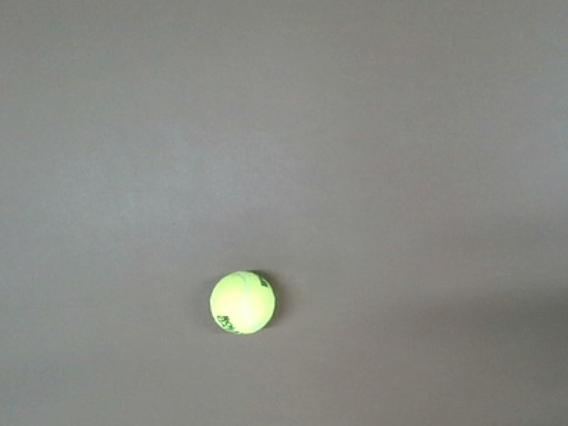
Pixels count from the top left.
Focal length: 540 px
The 3D distance between pixel x=146, y=390 and pixel x=105, y=116 comes to three hundred seventeen millimetres.
Pixel x=199, y=217 is at a depth of six hundred twenty-seven millimetres.
The scene depth at pixel x=31, y=421 is six hundred fifty-nine millimetres.
Pixel x=302, y=305 appears at a camera distance of six hundred thirteen millimetres.
